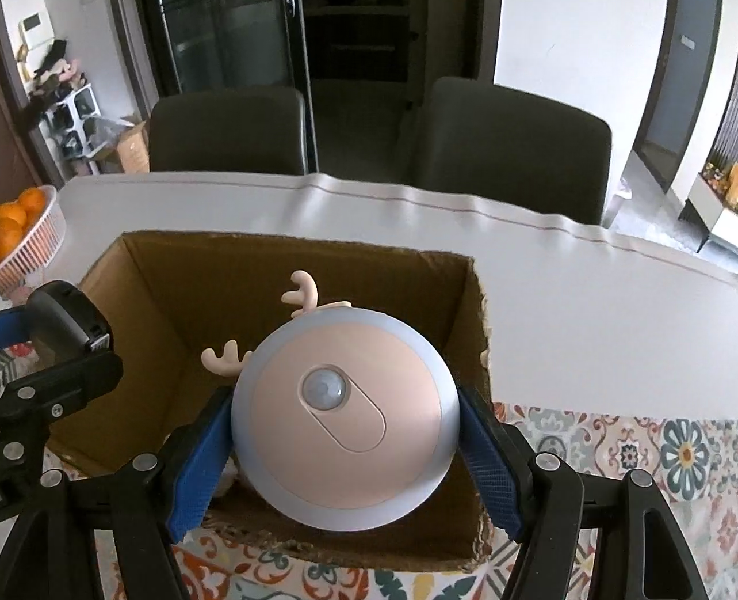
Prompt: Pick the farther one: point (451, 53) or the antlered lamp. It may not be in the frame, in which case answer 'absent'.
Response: Point (451, 53), by depth.

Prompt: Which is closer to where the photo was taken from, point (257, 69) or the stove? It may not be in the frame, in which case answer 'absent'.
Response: absent

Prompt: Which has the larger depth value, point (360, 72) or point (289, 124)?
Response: I'd go with point (360, 72).

